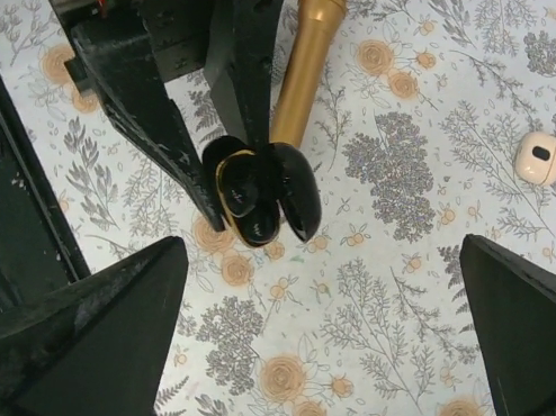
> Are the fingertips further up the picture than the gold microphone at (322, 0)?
no
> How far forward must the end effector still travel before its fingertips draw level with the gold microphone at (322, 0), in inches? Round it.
14 inches
